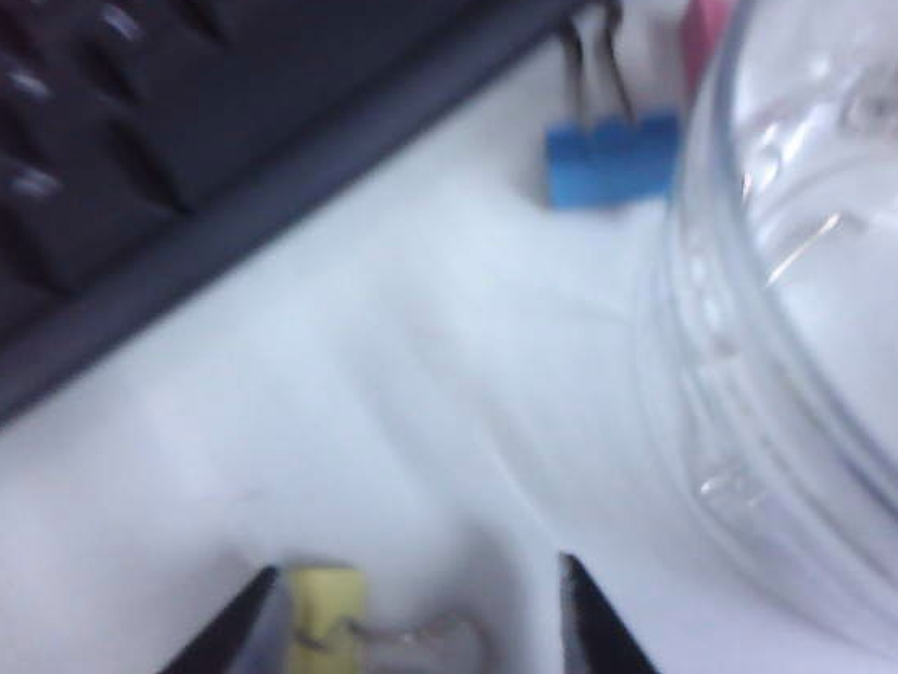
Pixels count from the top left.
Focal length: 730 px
sideways move to the keyboard at pixel (x=189, y=68): 4.7 cm left
the keyboard at pixel (x=189, y=68) offset above or below gripper aim (wrist camera): 5.0 cm up
